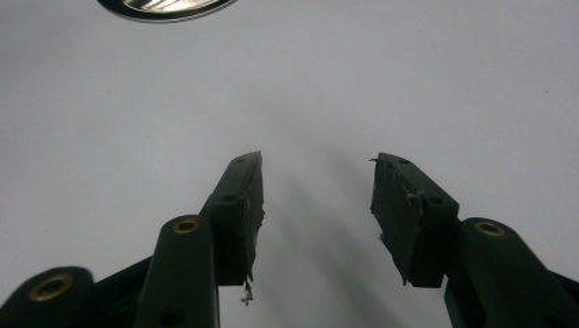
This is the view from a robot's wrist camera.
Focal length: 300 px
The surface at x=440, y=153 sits 17 cm from the camera.
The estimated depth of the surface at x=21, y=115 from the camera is 19 cm.
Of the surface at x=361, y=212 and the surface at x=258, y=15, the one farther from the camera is the surface at x=258, y=15.
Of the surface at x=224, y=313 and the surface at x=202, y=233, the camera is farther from the surface at x=224, y=313.
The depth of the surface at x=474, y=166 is 17 cm.
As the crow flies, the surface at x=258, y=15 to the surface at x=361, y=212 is 17 cm.
